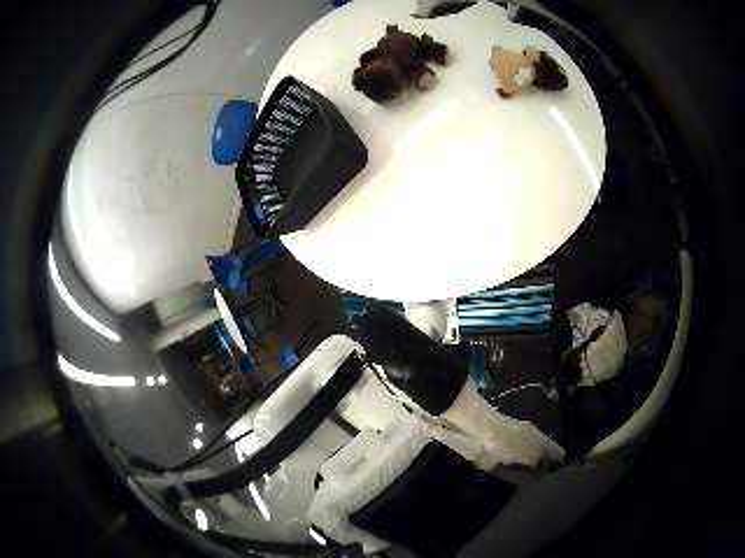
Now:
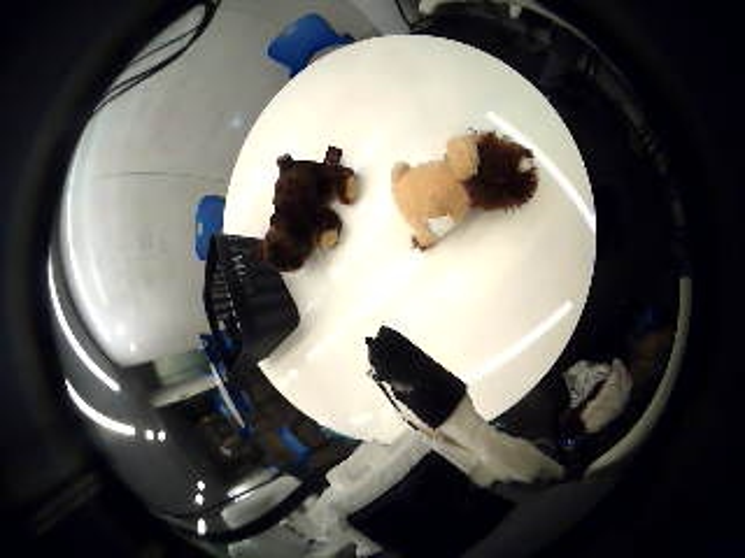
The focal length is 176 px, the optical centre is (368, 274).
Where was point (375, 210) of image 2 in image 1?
[464, 74]
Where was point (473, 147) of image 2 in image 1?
moved
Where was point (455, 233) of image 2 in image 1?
[523, 97]
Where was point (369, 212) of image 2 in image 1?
[458, 74]
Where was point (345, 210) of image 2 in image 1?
[439, 69]
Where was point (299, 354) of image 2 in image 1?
[352, 207]
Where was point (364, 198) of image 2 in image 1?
[455, 65]
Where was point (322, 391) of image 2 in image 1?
[379, 243]
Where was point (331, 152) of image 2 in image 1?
[426, 37]
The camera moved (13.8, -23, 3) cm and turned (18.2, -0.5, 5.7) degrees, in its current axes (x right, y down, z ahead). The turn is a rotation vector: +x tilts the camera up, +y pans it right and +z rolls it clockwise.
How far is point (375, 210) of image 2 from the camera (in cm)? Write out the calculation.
Same point in image 1: (464, 74)
Lens distortion: too large to triangulate
Depth ≈ 24.9 cm
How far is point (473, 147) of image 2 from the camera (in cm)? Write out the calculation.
Same point in image 1: it moved, so can't triangulate
Depth ≈ 9.9 cm
